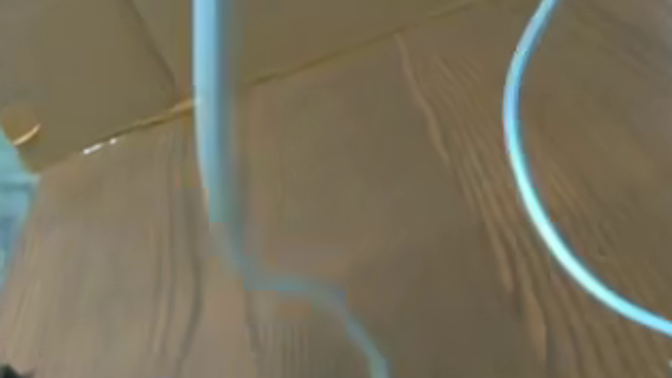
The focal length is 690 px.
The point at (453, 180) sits 586 mm from the camera.
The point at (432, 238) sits 542 mm from the camera.
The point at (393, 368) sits 460 mm from the camera.
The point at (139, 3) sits 802 mm from the camera.
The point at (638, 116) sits 562 mm from the camera.
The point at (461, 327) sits 464 mm from the camera.
